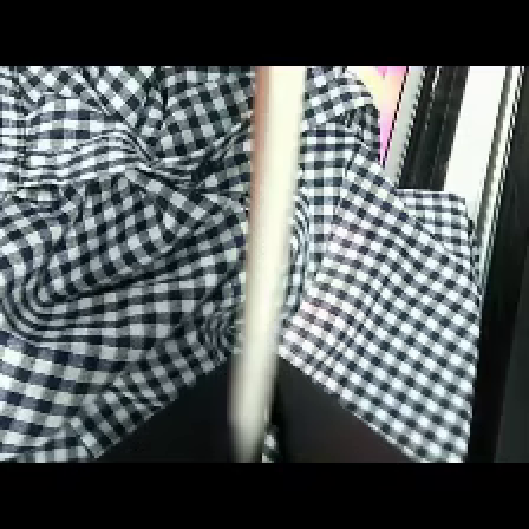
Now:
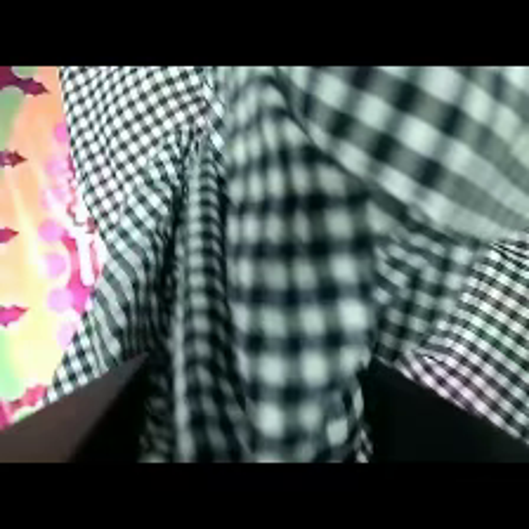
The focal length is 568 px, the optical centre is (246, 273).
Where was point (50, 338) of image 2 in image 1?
out of view
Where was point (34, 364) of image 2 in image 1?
out of view
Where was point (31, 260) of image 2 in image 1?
out of view
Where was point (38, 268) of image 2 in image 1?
out of view
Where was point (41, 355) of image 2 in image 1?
out of view
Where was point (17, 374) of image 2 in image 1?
out of view
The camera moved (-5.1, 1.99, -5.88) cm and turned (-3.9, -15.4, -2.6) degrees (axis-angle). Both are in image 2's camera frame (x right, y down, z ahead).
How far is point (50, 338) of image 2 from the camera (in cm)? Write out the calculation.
Same point in image 1: out of view, so can't triangulate
Estimated depth ~ 37.7 cm
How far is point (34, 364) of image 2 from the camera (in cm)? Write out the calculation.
Same point in image 1: out of view, so can't triangulate
Estimated depth ~ 37.6 cm
